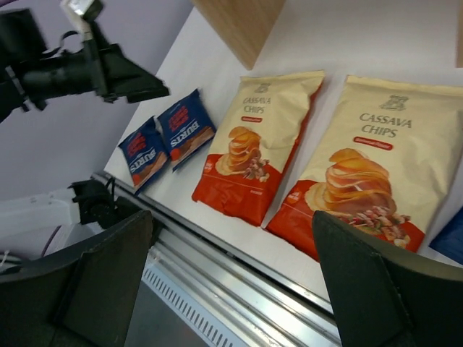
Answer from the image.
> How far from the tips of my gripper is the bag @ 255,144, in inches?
From the end effector fingertips to the bag @ 255,144 it is 13.7 inches.
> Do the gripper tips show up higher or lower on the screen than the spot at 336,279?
In the shot, the gripper tips appear higher than the spot at 336,279.
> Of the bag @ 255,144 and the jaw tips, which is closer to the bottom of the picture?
The jaw tips are closer to the bottom edge than the bag @ 255,144.
